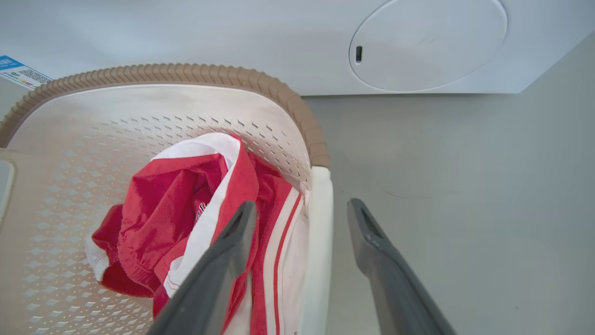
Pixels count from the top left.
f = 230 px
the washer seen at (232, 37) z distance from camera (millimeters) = 190
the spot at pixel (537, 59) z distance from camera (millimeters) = 172
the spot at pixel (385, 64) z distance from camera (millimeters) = 204
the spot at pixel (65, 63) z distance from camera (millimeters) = 250
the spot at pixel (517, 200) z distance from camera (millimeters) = 234
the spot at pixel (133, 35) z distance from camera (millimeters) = 197
